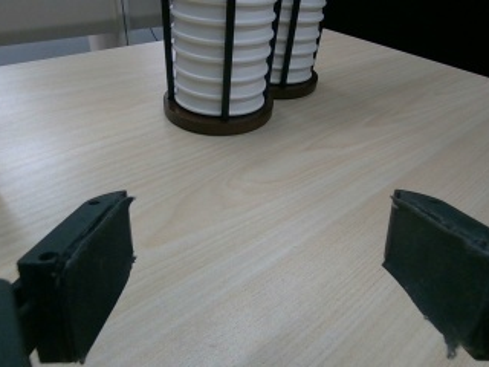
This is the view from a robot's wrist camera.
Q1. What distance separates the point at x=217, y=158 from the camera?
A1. about 26.4cm

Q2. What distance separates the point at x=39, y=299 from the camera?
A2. about 6.1cm

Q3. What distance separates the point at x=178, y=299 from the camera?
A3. about 16.5cm

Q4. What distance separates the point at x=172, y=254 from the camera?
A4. about 18.6cm

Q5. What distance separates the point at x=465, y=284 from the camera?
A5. about 7.2cm

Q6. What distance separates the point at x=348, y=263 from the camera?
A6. about 19.0cm

